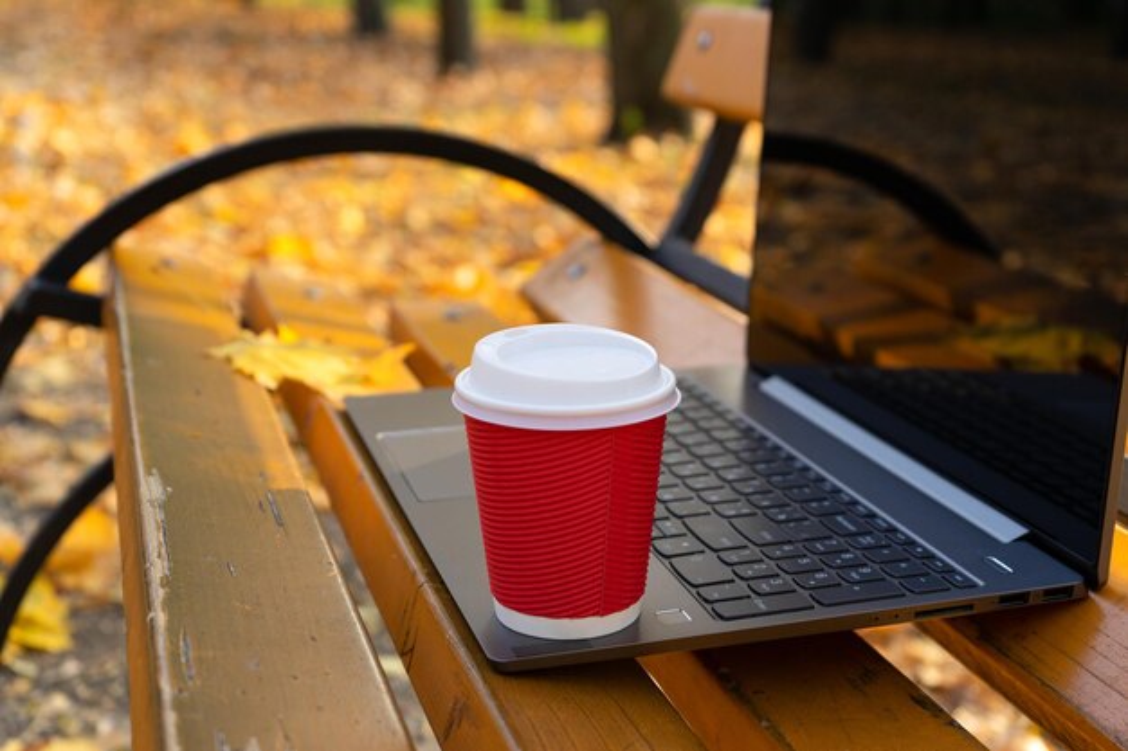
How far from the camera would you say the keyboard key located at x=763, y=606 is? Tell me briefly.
Roughly 0.851 m from the viewpoint.
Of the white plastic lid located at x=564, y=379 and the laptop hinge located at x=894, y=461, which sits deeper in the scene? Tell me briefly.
Probably the laptop hinge.
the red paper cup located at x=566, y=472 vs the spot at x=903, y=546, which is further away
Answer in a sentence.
The more distant is the spot at x=903, y=546.
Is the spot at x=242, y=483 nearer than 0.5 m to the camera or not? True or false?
False.
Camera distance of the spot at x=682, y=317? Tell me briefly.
About 1.347 m.
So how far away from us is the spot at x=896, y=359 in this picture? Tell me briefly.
Estimated at 1.099 m.
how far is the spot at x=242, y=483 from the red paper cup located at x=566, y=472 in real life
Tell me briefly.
roughly 0.233 m
